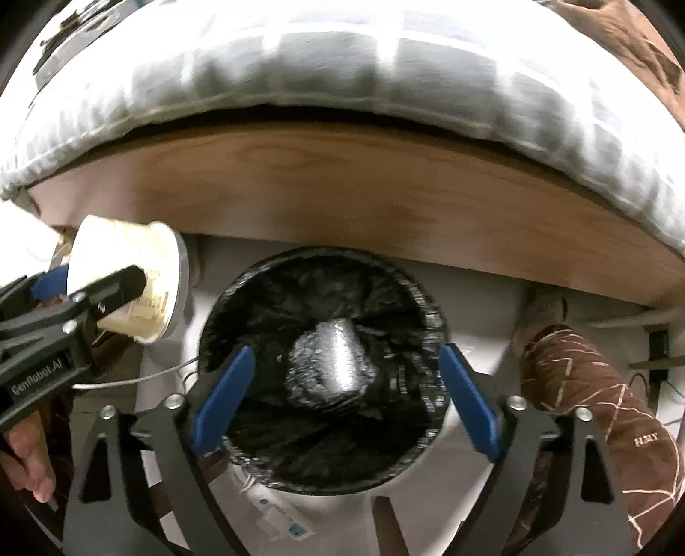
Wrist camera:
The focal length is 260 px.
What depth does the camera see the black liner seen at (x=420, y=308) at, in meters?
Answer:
0.270m
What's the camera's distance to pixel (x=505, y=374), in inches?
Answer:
18.9in
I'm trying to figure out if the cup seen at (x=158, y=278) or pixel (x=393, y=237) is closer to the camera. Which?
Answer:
The cup seen at (x=158, y=278)
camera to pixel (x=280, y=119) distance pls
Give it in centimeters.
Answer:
14.0cm
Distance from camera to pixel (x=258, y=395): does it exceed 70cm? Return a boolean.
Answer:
False
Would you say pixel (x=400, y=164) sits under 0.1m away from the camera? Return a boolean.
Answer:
False
